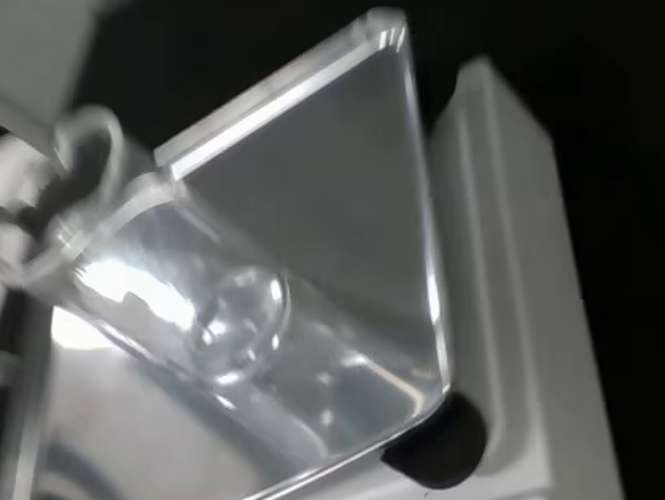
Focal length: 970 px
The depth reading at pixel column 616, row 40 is 37.2 cm.
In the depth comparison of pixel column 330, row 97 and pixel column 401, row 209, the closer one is pixel column 401, row 209.
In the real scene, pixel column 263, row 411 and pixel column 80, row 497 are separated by 8.4 cm, point to point.
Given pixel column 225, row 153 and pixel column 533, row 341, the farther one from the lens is pixel column 225, row 153.
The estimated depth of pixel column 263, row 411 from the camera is 29.4 cm.
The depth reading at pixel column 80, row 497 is 33.1 cm.
